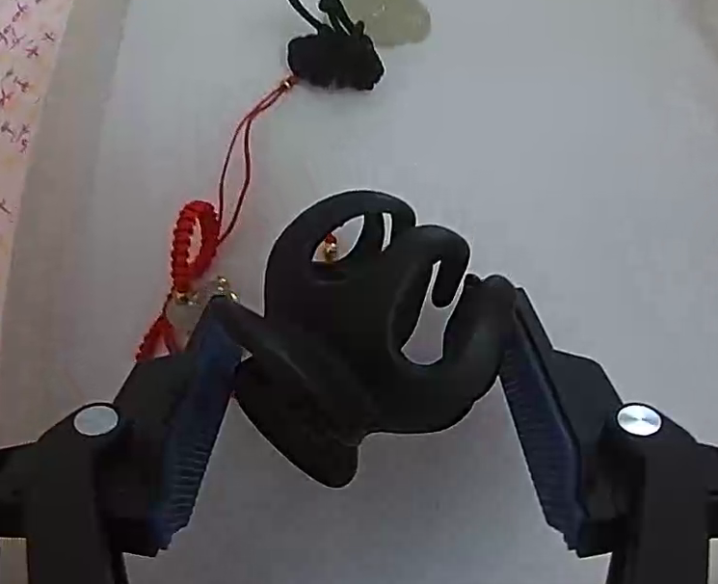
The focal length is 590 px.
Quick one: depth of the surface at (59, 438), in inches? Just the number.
2.9
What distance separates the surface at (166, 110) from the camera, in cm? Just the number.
16.0
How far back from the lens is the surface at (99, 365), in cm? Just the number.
13.7
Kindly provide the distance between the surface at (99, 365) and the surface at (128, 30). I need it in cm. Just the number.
10.7
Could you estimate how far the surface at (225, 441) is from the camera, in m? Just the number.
0.135
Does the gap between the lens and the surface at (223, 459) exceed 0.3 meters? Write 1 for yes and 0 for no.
0
